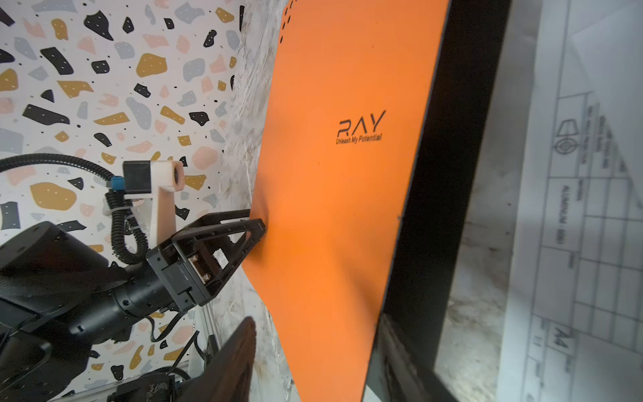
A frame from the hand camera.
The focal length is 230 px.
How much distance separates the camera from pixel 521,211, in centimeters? 9.7 cm.
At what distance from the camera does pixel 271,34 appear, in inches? 14.0 in.
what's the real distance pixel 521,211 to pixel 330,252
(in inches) 3.6 in.
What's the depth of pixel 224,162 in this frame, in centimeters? 52.6 cm.
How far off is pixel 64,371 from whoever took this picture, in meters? 0.207 m.
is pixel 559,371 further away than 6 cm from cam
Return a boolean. True
